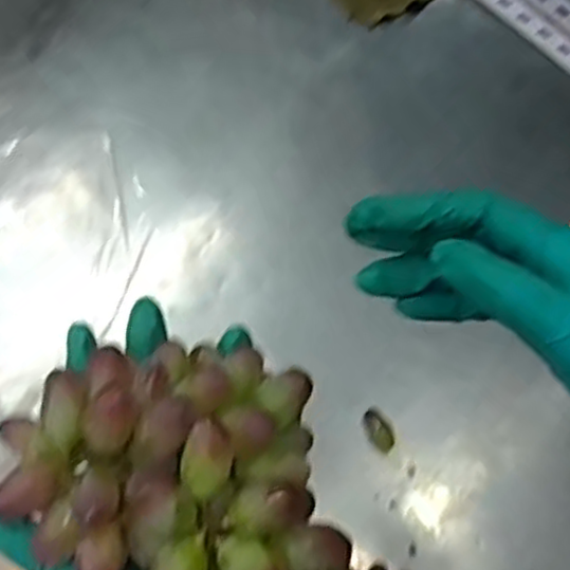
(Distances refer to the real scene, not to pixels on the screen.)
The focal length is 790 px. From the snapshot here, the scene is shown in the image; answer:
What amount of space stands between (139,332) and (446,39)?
0.52 metres

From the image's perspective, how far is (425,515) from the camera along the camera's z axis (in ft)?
1.80

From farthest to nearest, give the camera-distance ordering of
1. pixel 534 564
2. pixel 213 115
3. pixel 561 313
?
pixel 213 115, pixel 534 564, pixel 561 313

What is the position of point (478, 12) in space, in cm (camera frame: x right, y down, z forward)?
(18.7, -26.4, 75.3)

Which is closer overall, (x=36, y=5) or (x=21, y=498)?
(x=21, y=498)

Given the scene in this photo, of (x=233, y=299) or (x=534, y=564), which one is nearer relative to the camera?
(x=534, y=564)

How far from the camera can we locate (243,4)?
0.77m

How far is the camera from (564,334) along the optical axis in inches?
10.22

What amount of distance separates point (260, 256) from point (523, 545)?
0.930 ft

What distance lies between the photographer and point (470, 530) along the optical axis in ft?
1.79

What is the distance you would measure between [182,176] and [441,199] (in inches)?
15.67

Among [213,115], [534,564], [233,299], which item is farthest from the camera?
[213,115]

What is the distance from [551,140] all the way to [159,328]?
47.8 cm

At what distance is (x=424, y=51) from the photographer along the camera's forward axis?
2.396 ft

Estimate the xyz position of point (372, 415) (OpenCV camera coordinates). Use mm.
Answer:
(62, 92, 568)

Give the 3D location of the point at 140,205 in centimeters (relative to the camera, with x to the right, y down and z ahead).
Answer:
(-11.9, -6.5, 64.0)

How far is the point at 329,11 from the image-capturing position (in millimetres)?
766

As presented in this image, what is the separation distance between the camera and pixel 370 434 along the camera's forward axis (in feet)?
1.86

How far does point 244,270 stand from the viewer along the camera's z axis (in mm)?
628

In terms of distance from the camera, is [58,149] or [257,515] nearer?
[257,515]

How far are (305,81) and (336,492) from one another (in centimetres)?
36.9

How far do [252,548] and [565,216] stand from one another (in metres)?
0.48

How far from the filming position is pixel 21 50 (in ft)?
2.41
